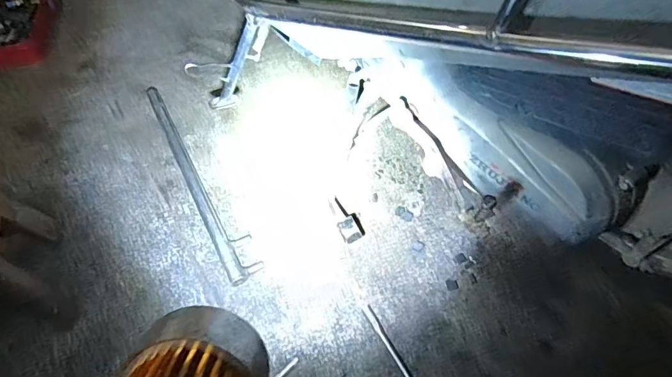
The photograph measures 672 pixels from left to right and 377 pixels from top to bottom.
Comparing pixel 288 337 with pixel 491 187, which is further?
pixel 288 337

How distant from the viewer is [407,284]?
69.1 cm

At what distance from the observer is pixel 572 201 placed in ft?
1.387

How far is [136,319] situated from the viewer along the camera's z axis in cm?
65.3

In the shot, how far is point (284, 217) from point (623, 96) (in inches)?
21.54

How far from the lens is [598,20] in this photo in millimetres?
271

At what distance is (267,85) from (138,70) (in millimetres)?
318

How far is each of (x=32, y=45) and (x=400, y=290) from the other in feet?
3.384

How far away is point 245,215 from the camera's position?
76.1 cm

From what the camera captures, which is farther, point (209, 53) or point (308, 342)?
point (209, 53)

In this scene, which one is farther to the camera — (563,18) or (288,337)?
(288,337)

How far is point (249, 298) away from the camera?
67.5 cm

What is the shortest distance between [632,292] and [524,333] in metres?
0.178

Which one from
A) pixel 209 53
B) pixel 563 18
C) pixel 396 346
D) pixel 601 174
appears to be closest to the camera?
pixel 563 18

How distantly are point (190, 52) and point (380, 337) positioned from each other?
2.648 ft

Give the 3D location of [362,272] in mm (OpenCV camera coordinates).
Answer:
(42, 135, 700)

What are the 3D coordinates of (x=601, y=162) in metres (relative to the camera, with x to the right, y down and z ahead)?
(0.250, -0.024, 0.413)

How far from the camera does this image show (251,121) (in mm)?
903

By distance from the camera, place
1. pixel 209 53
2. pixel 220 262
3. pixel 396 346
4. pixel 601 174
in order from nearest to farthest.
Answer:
pixel 601 174 → pixel 396 346 → pixel 220 262 → pixel 209 53

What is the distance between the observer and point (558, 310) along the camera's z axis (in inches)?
26.15

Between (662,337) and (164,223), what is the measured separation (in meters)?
0.792

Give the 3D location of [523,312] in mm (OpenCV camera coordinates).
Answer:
(285, 189, 665)

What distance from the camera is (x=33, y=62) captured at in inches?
40.09
